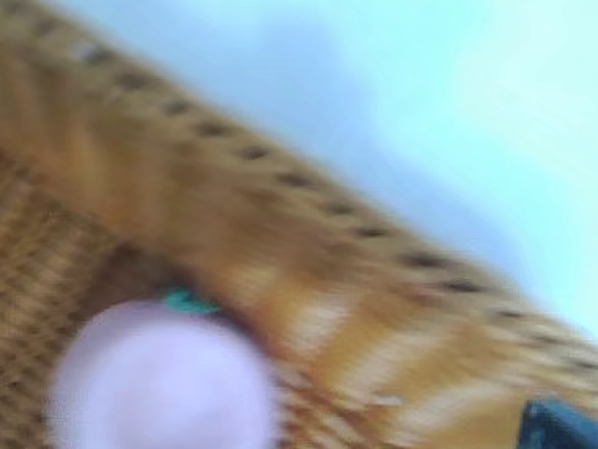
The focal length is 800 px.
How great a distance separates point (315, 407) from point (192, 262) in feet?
0.191

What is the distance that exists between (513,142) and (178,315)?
123 mm

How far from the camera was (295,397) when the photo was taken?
24.7cm

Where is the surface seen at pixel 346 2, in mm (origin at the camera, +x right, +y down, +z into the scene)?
(16, -75, 279)

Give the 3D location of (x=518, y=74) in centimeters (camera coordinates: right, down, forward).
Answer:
(7.2, -4.9, 27.8)

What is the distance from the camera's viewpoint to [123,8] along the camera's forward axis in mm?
272

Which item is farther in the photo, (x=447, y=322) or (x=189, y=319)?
(x=189, y=319)

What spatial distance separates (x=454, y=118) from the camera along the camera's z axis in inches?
10.77

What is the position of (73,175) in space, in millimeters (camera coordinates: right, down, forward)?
(-68, -15, 238)

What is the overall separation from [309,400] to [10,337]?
9.5cm

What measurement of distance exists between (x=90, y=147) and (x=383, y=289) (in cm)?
8.8

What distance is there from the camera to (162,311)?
24.6 centimetres

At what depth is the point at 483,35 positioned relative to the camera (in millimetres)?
280

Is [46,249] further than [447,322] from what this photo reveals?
Yes

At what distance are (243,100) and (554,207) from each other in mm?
106

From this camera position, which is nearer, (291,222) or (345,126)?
(291,222)

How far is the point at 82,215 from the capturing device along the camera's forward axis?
9.99 inches

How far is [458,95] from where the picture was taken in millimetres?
275

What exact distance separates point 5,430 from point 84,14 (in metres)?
0.139

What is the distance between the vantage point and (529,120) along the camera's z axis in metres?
0.275

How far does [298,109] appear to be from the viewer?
0.886 feet
